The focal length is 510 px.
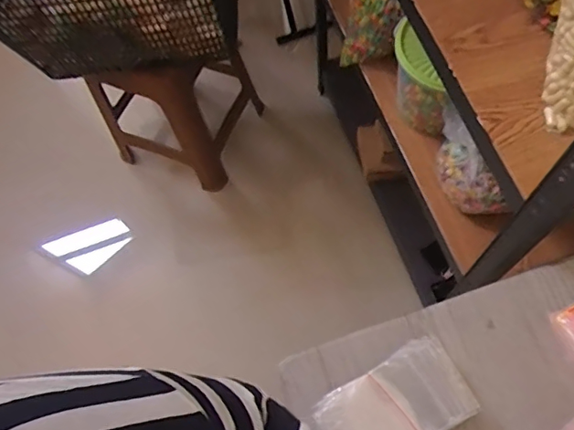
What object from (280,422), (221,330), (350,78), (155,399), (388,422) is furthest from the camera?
(221,330)

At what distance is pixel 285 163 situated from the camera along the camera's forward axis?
5.967 feet

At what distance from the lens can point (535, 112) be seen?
2.296 feet

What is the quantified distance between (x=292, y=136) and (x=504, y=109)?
1079 millimetres

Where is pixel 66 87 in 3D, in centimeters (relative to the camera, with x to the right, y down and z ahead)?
(-53.3, -31.0, 130.5)

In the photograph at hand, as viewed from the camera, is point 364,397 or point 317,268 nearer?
point 364,397

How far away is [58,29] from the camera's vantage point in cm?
106.6

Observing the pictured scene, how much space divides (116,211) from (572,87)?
5.845 ft

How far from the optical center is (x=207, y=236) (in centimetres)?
206.2

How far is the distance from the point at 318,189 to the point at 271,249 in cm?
34.3

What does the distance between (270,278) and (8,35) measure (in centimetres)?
137.5

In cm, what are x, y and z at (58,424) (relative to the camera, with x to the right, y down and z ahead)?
(-9.7, 9.0, 22.6)

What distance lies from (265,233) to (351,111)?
0.643m

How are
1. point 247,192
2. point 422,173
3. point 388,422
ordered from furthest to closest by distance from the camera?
point 247,192
point 422,173
point 388,422

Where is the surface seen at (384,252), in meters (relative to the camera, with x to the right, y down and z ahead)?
(0.403, 0.155, 2.095)

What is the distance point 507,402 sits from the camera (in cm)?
64.3

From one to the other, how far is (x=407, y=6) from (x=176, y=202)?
4.180 ft

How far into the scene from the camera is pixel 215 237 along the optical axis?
6.757ft

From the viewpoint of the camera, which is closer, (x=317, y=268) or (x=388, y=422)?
(x=388, y=422)

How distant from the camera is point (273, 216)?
78.42 inches

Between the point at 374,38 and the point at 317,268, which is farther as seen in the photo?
the point at 317,268

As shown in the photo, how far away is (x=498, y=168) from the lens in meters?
0.693

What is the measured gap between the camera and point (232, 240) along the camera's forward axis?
6.806ft
